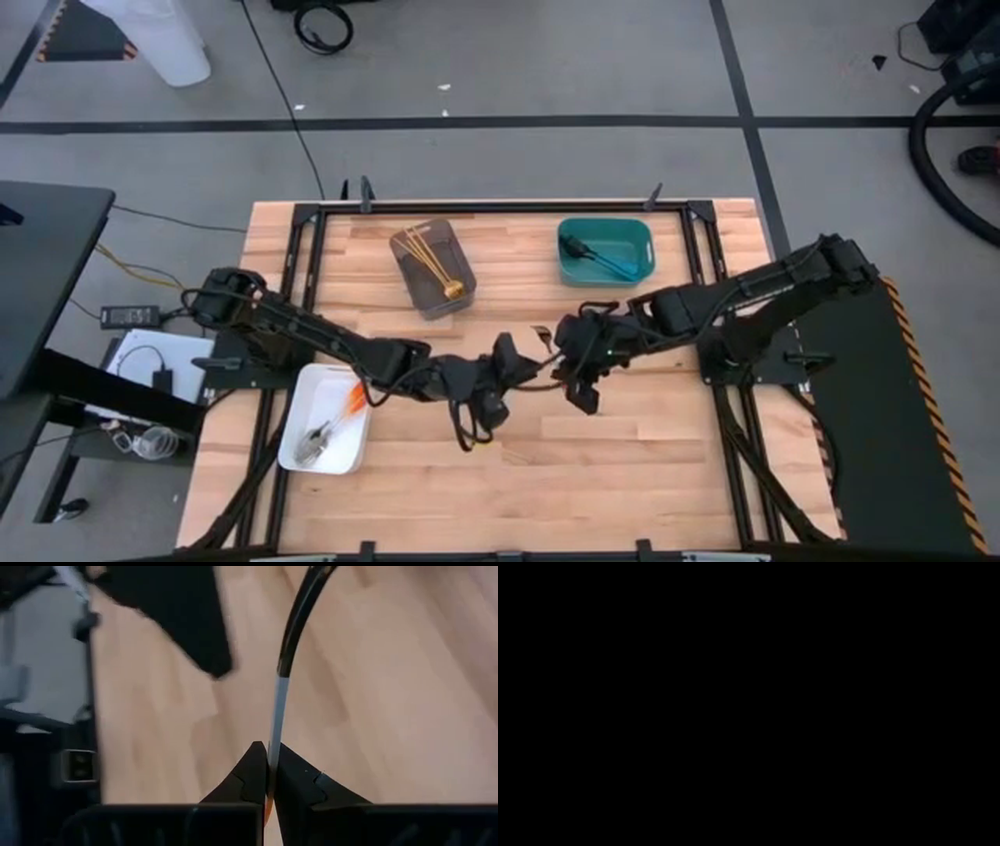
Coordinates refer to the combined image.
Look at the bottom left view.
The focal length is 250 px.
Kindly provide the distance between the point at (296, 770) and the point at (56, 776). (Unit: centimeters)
It comes to 33.2 centimeters.
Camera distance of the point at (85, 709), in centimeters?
39.1 centimeters or so.
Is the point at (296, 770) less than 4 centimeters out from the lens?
Nope.
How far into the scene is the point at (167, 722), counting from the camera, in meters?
Its depth is about 0.333 meters.
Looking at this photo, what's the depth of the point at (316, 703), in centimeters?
Looks like 27.3 centimeters.
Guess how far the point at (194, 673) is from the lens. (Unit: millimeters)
The camera is 337 millimeters from the point at (194, 673).
